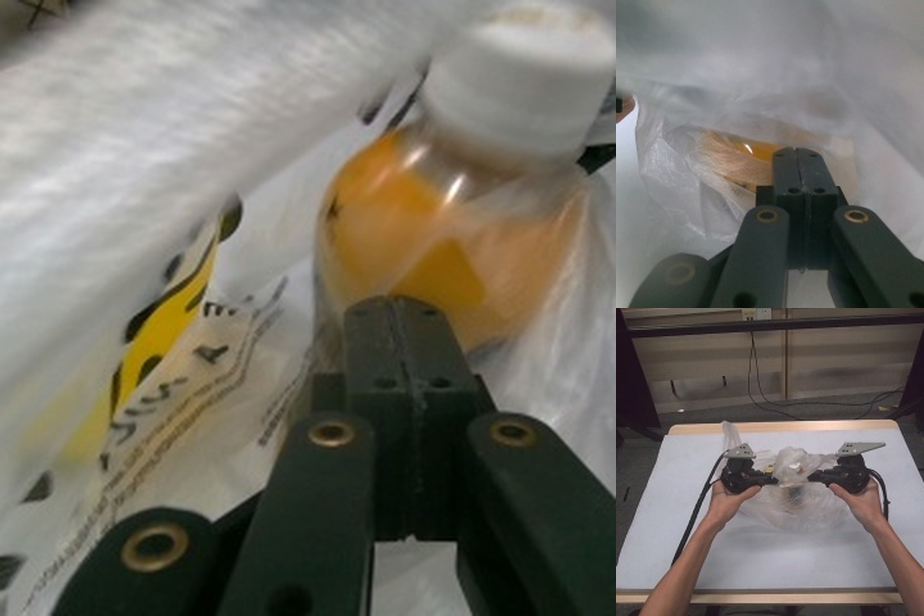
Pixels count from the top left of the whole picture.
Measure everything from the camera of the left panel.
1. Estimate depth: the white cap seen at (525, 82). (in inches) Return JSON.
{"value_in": 4}
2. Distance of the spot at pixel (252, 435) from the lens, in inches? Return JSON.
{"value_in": 9}
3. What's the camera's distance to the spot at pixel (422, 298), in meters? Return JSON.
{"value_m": 0.12}
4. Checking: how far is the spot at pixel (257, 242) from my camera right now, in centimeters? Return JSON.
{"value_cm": 29}
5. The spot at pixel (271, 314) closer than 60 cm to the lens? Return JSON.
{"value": true}
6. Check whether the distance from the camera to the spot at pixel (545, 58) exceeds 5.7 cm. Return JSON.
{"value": true}
